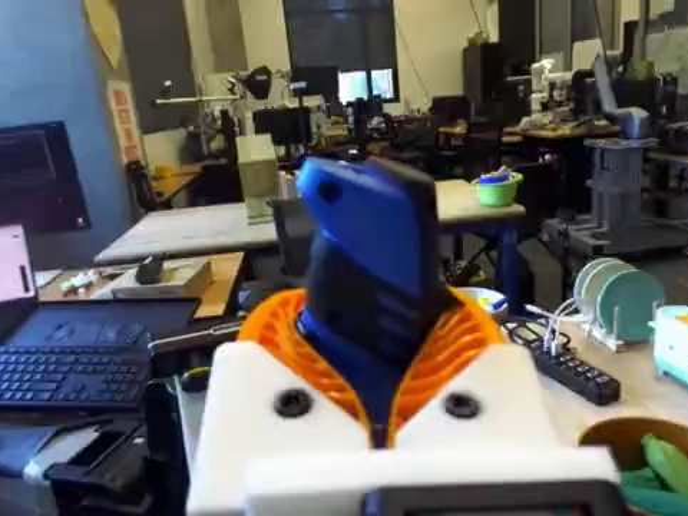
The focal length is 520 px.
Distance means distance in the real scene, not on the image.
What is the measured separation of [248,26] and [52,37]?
395.5 cm

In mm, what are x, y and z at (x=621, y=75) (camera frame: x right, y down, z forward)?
(2103, -1388, 3850)

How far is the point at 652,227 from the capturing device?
10.960ft

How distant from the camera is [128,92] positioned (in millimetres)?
2607

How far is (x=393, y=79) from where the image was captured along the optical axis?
19.479 feet

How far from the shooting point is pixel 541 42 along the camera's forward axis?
219.34 inches

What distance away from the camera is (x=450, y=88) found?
6.132m

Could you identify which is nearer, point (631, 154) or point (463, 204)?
point (463, 204)

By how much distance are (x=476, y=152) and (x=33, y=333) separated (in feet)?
11.094

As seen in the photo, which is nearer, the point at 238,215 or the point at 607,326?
the point at 607,326

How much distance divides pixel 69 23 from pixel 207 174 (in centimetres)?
213.5

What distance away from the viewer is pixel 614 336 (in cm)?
73.7

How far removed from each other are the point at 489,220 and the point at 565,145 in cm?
236.8

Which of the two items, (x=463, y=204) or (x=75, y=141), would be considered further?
(x=75, y=141)

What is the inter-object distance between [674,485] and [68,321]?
40.87 inches

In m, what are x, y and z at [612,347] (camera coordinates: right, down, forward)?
(0.383, 0.128, 0.731)

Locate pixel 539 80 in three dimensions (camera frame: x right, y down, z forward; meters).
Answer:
(1.612, -1.461, 4.221)

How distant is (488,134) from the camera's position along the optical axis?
12.627 ft

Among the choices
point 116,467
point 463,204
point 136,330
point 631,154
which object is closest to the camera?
point 116,467

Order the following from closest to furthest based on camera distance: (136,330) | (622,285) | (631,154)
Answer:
1. (622,285)
2. (136,330)
3. (631,154)

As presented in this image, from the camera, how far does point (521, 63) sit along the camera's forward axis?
5592mm

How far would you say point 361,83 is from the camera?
19.332 feet

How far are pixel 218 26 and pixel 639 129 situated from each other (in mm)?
4096
